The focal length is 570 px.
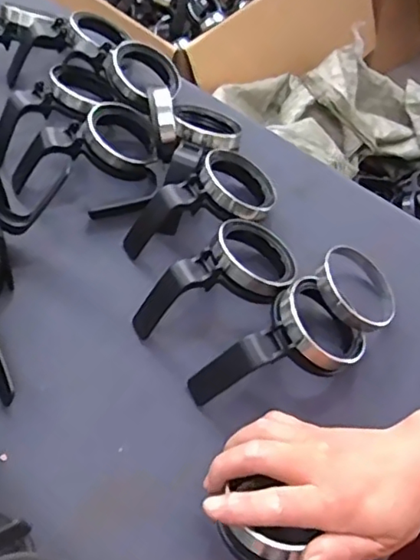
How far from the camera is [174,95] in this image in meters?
0.570

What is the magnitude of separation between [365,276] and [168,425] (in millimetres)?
202

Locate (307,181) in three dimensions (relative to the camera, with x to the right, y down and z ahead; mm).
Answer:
(93, -93, 534)

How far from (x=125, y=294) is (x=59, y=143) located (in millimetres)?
142

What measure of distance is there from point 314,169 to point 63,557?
38.1 cm

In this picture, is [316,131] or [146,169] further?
[316,131]

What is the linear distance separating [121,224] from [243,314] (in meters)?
0.139

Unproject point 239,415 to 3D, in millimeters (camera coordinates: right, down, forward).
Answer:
(22, 99, 421)

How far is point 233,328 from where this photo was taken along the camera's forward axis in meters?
0.451

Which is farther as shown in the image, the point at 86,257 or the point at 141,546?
the point at 86,257

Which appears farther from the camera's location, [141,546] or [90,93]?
[90,93]

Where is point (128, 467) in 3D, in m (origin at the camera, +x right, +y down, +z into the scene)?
(-0.056, 0.130, 0.401)

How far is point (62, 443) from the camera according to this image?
0.411m

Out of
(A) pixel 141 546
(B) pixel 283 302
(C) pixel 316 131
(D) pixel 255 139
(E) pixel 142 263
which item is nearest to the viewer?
(A) pixel 141 546

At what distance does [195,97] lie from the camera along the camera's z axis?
580 millimetres

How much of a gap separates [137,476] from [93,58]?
0.385 metres

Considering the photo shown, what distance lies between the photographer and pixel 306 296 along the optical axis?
1.495 feet

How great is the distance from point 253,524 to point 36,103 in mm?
396

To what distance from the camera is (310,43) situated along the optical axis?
3.401 feet

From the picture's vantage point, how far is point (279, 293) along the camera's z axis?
43.5 centimetres

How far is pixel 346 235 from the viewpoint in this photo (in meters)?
0.507

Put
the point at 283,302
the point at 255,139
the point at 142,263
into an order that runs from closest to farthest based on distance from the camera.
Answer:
the point at 283,302
the point at 142,263
the point at 255,139

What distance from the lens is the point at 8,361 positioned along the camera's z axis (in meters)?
0.436
